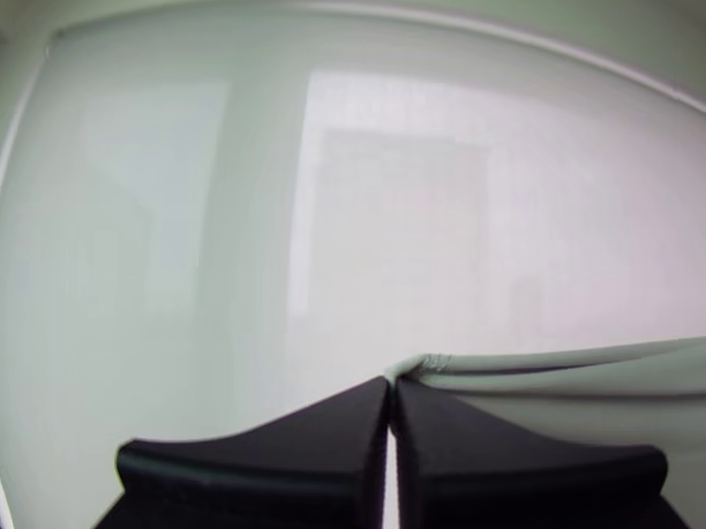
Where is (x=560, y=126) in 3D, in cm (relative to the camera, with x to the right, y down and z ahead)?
(28.2, -19.7, 47.8)

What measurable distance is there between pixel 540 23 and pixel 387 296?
0.475 m

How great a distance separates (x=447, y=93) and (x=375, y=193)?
0.542ft

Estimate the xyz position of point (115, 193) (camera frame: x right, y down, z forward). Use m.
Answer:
(-0.307, -0.094, 0.443)

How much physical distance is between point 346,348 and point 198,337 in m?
0.179

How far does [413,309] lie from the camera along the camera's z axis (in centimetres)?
46.2

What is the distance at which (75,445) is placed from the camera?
0.437 meters

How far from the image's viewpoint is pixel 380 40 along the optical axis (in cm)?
46.8

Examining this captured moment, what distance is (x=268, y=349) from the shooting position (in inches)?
17.89

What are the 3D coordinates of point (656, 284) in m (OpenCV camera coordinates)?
(0.457, 0.026, 0.476)

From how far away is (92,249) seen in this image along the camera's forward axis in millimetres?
442

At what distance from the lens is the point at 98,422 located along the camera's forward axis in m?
0.440

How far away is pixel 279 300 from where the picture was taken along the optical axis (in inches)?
17.97

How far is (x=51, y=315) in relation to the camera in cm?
44.0

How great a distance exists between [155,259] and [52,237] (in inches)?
7.19

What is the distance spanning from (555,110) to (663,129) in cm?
22.7

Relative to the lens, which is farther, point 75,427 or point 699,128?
point 699,128

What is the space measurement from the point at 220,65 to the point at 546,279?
507 mm

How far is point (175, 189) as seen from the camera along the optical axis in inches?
17.68
